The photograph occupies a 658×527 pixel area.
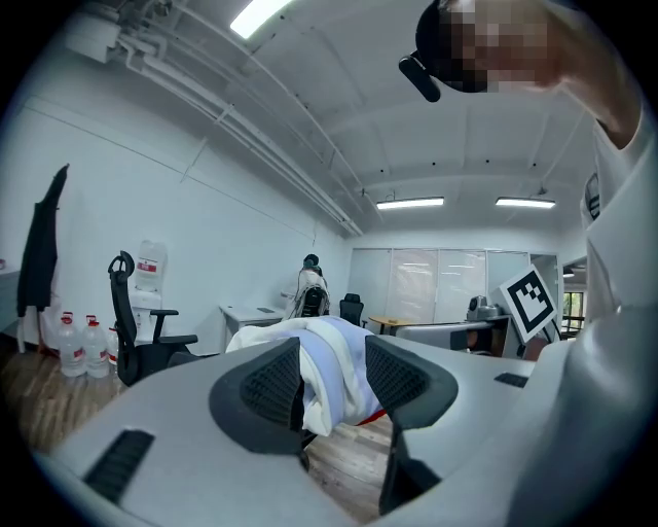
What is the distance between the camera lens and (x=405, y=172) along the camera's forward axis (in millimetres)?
2624

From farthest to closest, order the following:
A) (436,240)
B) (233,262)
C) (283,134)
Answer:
(436,240) > (283,134) > (233,262)

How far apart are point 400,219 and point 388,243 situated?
66.3 cm

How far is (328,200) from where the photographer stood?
2563mm

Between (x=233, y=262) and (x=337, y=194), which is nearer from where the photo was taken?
(x=233, y=262)

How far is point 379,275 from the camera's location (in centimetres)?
351.7

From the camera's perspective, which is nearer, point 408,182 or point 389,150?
point 389,150

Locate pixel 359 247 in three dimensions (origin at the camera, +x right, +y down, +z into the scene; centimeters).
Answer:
(78.1, -33.2, 393.5)

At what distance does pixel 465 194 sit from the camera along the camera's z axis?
2.633 metres

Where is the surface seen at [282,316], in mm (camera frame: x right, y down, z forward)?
(-580, 697, 1821)

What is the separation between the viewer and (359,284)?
3740 millimetres

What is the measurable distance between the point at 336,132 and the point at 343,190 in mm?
1489

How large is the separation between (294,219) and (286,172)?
858 mm

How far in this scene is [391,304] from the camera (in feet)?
10.596

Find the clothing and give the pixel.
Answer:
[331, 363]

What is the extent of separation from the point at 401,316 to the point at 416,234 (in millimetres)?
1871

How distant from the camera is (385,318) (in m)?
2.838

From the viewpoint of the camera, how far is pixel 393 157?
243.3 cm
